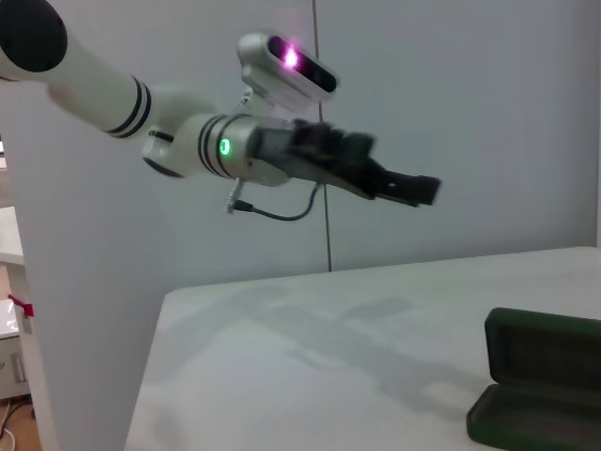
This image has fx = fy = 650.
Work out how far the point at (x=112, y=274) is from the camera's viewpoint.
(1) 80 centimetres
(2) 127 centimetres
1

What's the as-the-crow-flies distance from the white wall panel seen at (x=156, y=55) to the point at (x=138, y=201)?
(1) 29 centimetres
(2) 49 centimetres
(3) 17 centimetres
3

Need depth of the white wall panel seen at (x=156, y=55) from the camera.
(1) 74 centimetres
(2) 39 centimetres
1

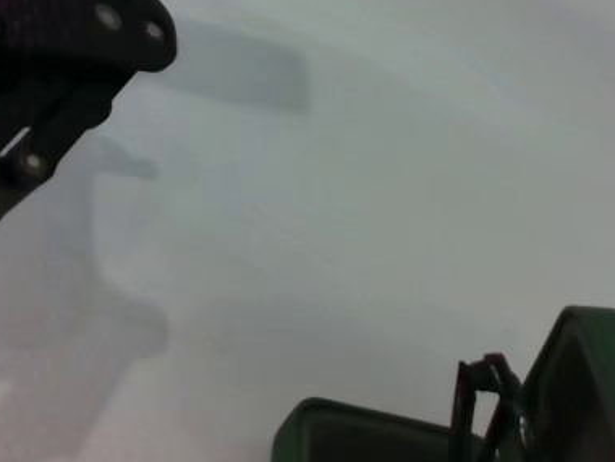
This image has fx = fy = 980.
Work out how far the point at (x=610, y=59) is from the camera's viewpoint.
(1) 58 centimetres
(2) 99 centimetres
1

What's the as-the-crow-flies distance from the point at (x=305, y=49) to the point at (x=191, y=425)?
(1) 20 centimetres
(2) 9 centimetres
(3) 13 centimetres
(4) 31 centimetres
1

Need depth of the point at (x=191, y=425) from the camera.
(1) 27 centimetres
(2) 15 centimetres
(3) 8 centimetres
1

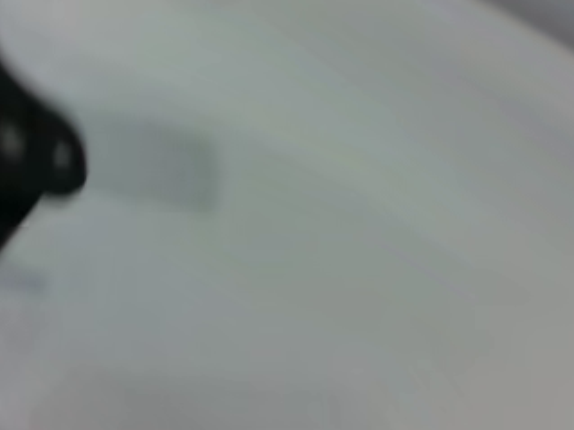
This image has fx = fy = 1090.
Work out how far the point at (x=441, y=324) is from the camera's viewpoint.
(1) 42 centimetres
(2) 61 centimetres
1

What's the as-the-crow-flies distance from the point at (x=391, y=349) to the point at (x=103, y=63)?
(1) 15 centimetres
(2) 28 centimetres
(3) 52 centimetres
1

Need depth of the point at (x=436, y=423) from the camera.
(1) 38 centimetres
(2) 21 centimetres
1

